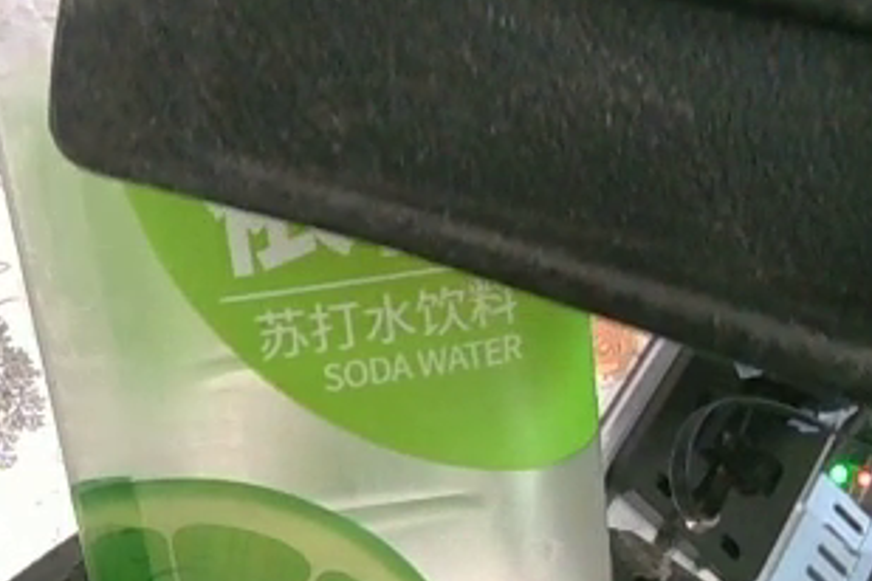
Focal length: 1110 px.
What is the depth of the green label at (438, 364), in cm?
10.7
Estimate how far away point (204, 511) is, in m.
0.11
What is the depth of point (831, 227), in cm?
7.6
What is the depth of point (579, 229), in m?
0.08
